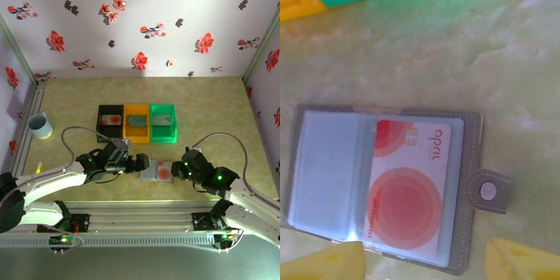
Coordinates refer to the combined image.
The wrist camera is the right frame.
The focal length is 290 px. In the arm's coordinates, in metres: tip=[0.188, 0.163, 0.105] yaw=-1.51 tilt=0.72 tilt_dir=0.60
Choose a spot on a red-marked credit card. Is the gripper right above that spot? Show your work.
Red-marked credit card: at (407, 200)
Going straight down, the gripper lands at: (486, 222)
Offset right in the picture ≈ -0.049 m
Offset up in the picture ≈ 0.014 m
Picture right, in the arm's axes = (cos(yaw), sin(yaw)) = (cos(-1.51), sin(-1.51)) = (0.061, -0.998)
Picture up, in the arm's axes = (-sin(yaw), cos(yaw)) = (0.998, 0.061)
Move = offset right * picture right + offset up * picture up = -0.049 * (0.061, -0.998) + 0.014 * (0.998, 0.061) = (0.011, 0.050) m
Target = tip + move = (0.188, 0.163) + (0.011, 0.050) = (0.199, 0.213) m
Length of the move = sqrt(0.011^2 + 0.050^2) = 0.051 m
Lined up (within 0.02 m)? 0.051 >= 0.02, so no
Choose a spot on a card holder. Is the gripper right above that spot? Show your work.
Card holder: at (326, 178)
Going straight down, the gripper lands at: (486, 222)
Offset right in the picture ≈ -0.117 m
Offset up in the picture ≈ 0.031 m
Picture right, in the arm's axes = (cos(yaw), sin(yaw)) = (cos(-1.51), sin(-1.51)) = (0.061, -0.998)
Picture up, in the arm's axes = (-sin(yaw), cos(yaw)) = (0.998, 0.061)
Move = offset right * picture right + offset up * picture up = -0.117 * (0.061, -0.998) + 0.031 * (0.998, 0.061) = (0.024, 0.119) m
Target = tip + move = (0.188, 0.163) + (0.024, 0.119) = (0.212, 0.282) m
Length of the move = sqrt(0.024^2 + 0.119^2) = 0.121 m
Lined up (within 0.02 m)? 0.121 >= 0.02, so no
